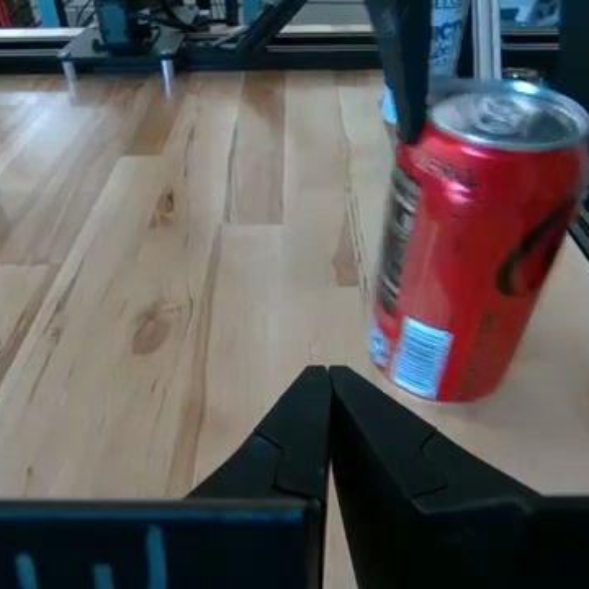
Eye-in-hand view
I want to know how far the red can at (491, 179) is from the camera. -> 161 mm
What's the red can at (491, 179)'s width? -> 61 mm
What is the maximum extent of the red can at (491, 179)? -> 126 mm
